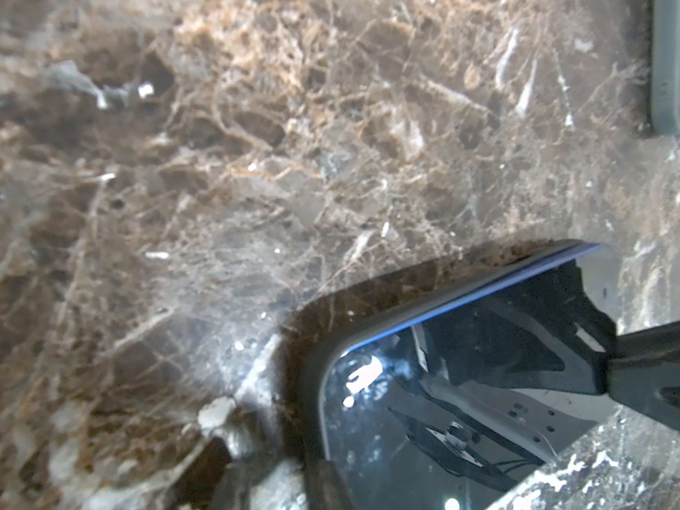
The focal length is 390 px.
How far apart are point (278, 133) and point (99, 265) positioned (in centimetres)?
5.1

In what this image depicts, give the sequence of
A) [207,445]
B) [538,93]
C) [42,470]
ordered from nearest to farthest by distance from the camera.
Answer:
1. [42,470]
2. [207,445]
3. [538,93]

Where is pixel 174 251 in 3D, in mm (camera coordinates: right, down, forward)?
(-37, -1, 82)

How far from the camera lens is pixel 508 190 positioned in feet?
0.526

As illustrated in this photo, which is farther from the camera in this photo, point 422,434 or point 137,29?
point 422,434

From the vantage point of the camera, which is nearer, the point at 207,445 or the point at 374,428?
the point at 207,445

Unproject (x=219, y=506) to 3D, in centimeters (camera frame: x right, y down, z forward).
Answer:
(-2.4, 4.7, 7.4)

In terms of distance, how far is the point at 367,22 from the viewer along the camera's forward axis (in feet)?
0.374

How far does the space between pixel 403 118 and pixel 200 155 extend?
6.6 centimetres

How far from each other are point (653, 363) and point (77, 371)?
194 millimetres

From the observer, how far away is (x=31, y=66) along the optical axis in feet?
0.212

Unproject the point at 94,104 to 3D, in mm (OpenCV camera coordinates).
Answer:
(-49, -28, 71)

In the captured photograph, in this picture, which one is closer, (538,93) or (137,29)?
(137,29)

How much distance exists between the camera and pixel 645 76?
0.232 m

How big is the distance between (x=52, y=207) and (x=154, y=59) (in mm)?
36

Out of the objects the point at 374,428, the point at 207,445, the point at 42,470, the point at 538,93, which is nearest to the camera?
the point at 42,470

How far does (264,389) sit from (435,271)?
6.9cm

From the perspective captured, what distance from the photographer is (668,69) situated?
0.753 feet

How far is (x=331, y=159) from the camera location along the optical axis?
108 mm

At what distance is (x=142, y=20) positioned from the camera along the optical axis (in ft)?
0.251

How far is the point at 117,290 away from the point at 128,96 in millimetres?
38

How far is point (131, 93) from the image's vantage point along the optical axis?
0.075 meters

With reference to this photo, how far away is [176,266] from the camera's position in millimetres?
83
